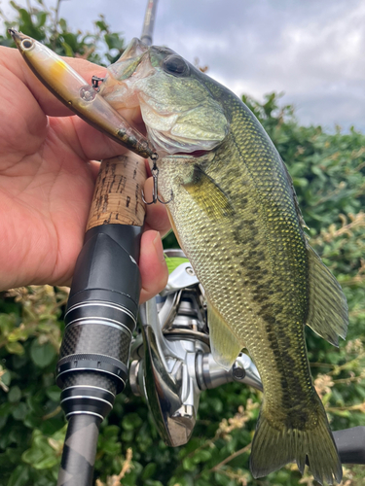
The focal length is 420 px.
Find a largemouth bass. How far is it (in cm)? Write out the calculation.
Pixel: (241, 246)
Endpoints: (164, 48), (331, 483)
Span in the image = √((331 - 164)² + (483 - 48)²) = 466 px
Real span ≈ 25.4 cm
Distance = focal length × real span / span in the image = 420 × 25.4 / 466 = 22.9 cm
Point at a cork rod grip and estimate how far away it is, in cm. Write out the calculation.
Pixel: (119, 192)
Endpoints: (109, 224), (131, 153)
Span in the image = √((131 - 109)² + (224 - 153)²) = 74 px
Real span ≈ 4.1 cm
Distance = focal length × real span / span in the image = 420 × 4.1 / 74 = 23.3 cm
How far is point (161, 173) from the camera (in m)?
0.231
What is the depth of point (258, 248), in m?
0.224
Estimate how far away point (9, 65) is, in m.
0.219
